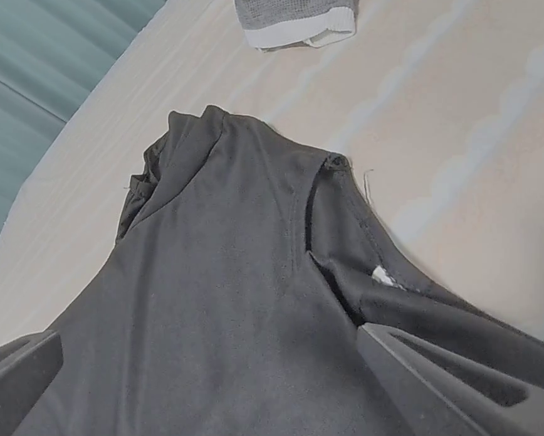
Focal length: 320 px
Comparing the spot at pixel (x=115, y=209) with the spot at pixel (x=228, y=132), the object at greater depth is the spot at pixel (x=115, y=209).
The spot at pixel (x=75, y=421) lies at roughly 23.6 cm from the camera.
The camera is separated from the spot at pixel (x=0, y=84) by 108.2 cm.
